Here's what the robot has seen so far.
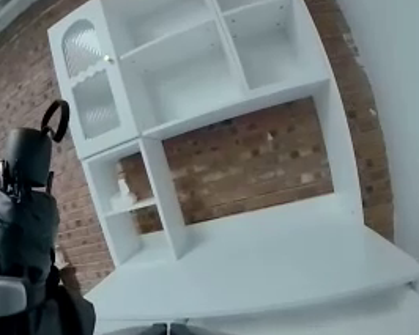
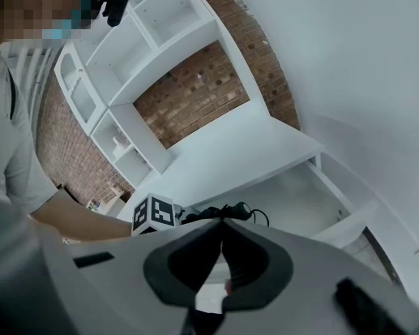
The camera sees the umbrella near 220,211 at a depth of 25.8 cm.
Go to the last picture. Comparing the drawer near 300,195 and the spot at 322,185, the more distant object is the drawer near 300,195.
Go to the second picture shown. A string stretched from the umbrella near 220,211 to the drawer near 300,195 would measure 23.4 cm.
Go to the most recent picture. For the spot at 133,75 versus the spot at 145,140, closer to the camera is the spot at 133,75.
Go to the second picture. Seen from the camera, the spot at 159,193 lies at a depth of 58.0 cm.
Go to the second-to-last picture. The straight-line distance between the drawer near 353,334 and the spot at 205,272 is 47.6 cm.
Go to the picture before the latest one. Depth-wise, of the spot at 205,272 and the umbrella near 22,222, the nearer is the umbrella near 22,222.
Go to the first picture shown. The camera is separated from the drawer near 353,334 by 45.4 cm.
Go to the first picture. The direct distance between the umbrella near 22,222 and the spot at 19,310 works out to 7.1 cm.
